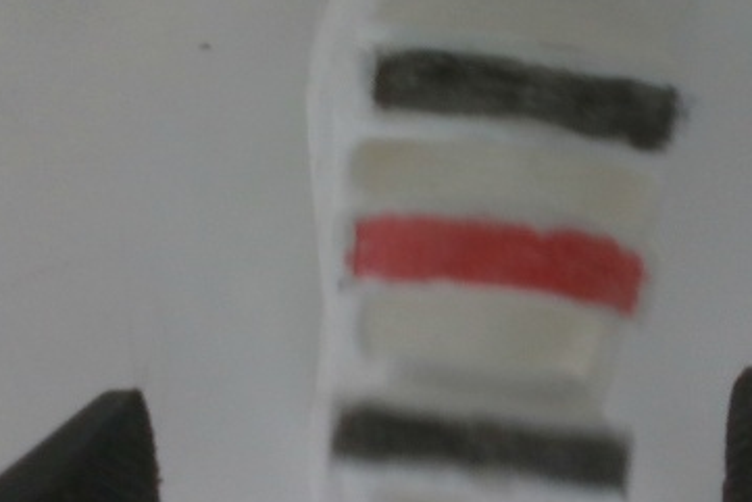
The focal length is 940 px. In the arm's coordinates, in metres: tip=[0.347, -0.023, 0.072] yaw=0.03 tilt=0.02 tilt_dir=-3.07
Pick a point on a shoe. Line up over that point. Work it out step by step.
Shoe: pixel (494, 238)
Where the gripper would land: (457, 415)
Offset right in the image ≈ 0.005 m
Offset up in the image ≈ 0.024 m
Image right, in the arm's axes = (cos(yaw), sin(yaw)) = (cos(0.03), sin(0.03)) = (1.000, 0.030)
Image up, in the arm's axes = (-sin(yaw), cos(yaw)) = (-0.030, 1.000)
Move = offset right × image right + offset up × image up = 0.005 × (1.000, 0.030) + 0.024 × (-0.030, 1.000) = (0.004, 0.024) m
Target = tip + move = (0.347, -0.023) + (0.004, 0.024) = (0.351, 0.001) m
Distance to move = √(0.004² + 0.024²) = 0.024 m
Lined up before moving (within 0.02 m)? 0.024 ≥ 0.02, so no
